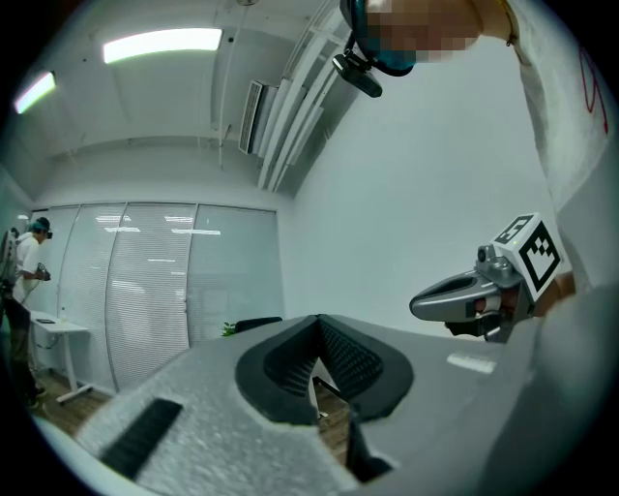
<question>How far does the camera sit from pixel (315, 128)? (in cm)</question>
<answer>That's 201.7 cm.</answer>
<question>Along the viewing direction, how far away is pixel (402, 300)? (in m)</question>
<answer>Its depth is about 0.852 m.</answer>
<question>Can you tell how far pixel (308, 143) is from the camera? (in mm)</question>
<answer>Around 2241 mm.</answer>
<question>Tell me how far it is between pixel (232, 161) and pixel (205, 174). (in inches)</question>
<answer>approx 24.8 in</answer>
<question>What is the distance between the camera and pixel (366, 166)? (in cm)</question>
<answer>It's 119.5 cm away.</answer>
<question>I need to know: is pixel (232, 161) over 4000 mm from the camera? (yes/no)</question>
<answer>No.</answer>
